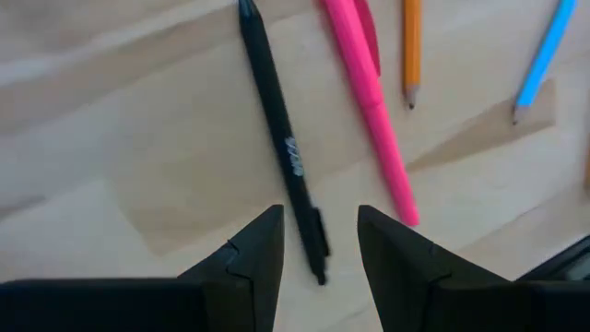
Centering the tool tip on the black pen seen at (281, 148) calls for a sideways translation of 0.7 in left.
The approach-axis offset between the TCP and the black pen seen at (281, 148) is 1.5 in.
